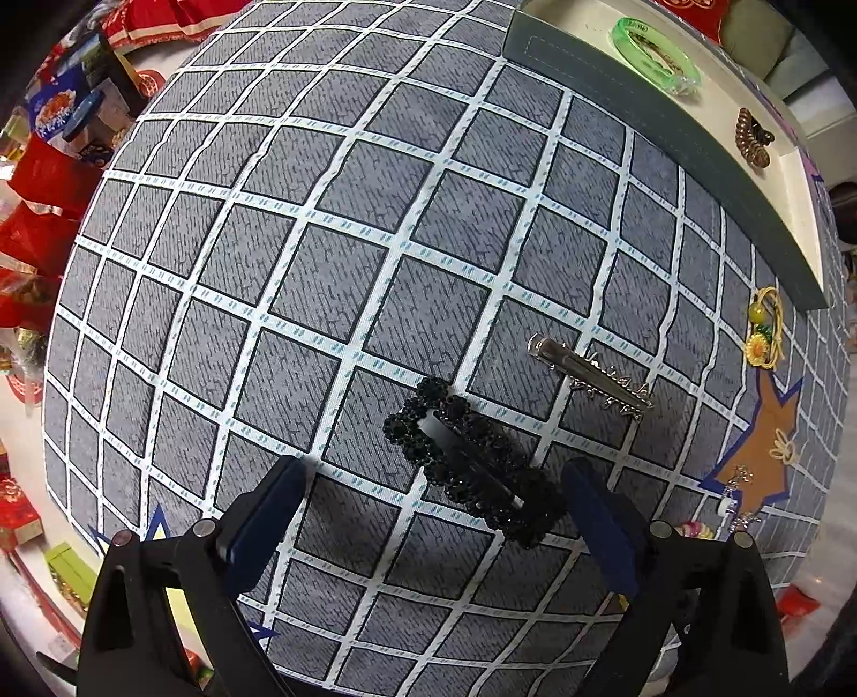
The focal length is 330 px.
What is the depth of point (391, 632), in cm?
9.7
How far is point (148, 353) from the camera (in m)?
0.09
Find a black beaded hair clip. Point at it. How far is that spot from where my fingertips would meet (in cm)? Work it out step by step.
Where the fingertips would meet: pixel (431, 452), depth ≈ 13.1 cm
Black beaded hair clip: pixel (459, 451), depth ≈ 9.7 cm
Forward = object depth − fingertip depth = 9.7 − 13.1 = -3.4 cm
Right of the fingertips ≈ 0.9 cm
Down from the fingertips ≈ -0.9 cm
Total distance = √(forward² + right² + down²) = √((-3.4)² + 0.9² + (-0.9)²) = 3.6 cm
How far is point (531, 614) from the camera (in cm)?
10.1
